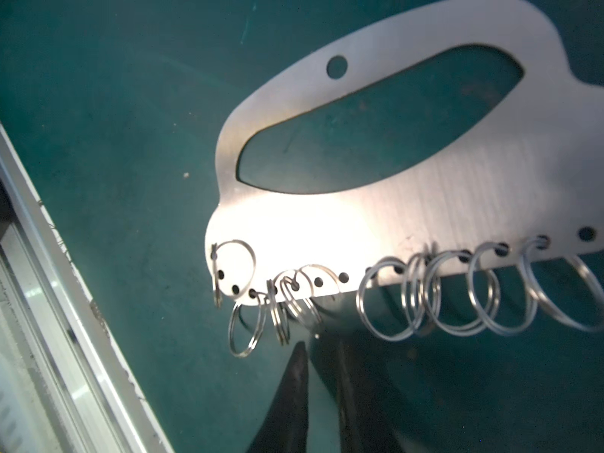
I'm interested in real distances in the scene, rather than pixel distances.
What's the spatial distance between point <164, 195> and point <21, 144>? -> Roughly 0.130m.
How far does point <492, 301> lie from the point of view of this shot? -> Roughly 0.079m from the viewpoint.
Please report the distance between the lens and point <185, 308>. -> About 0.131m from the camera.
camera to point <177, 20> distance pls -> Its depth is about 0.116m.
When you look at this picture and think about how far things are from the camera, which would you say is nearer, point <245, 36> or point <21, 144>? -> It looks like point <245, 36> is nearer.
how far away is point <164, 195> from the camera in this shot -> The depth is 0.130m.
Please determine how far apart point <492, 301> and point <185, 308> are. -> Best guess: 0.129m.
